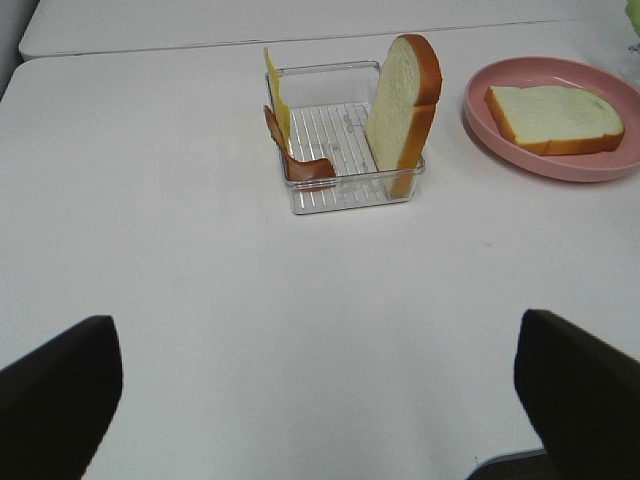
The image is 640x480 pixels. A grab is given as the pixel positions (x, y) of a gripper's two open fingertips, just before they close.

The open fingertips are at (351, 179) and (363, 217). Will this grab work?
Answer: Yes

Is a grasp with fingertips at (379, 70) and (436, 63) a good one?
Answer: Yes

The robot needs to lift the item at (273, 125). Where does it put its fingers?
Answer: [[377, 64], [457, 93]]

